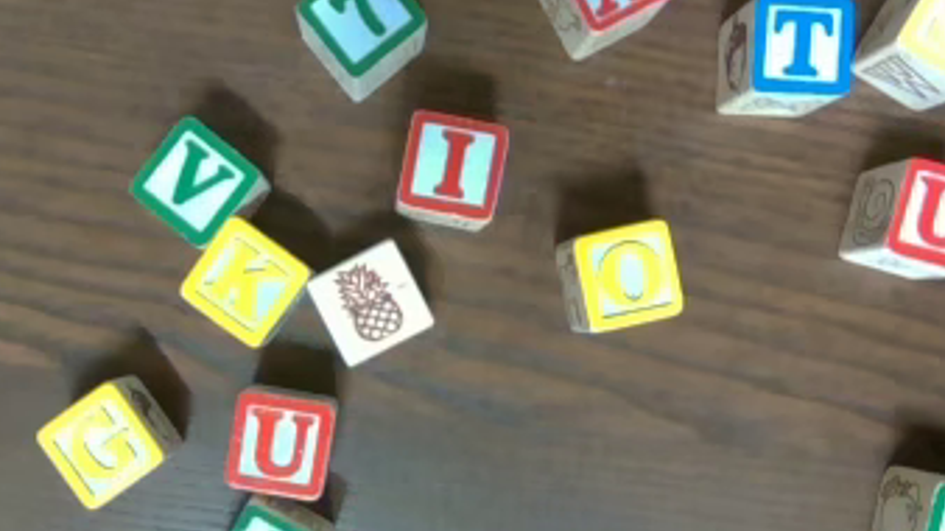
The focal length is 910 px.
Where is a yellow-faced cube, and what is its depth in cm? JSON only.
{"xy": [250, 278], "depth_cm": 27.8}
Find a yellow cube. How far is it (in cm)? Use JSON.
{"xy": [107, 440], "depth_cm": 28.1}
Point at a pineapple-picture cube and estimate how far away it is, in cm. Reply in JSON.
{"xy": [367, 294], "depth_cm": 27.8}
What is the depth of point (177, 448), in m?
0.30
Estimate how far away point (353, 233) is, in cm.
30.7
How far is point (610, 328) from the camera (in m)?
0.28
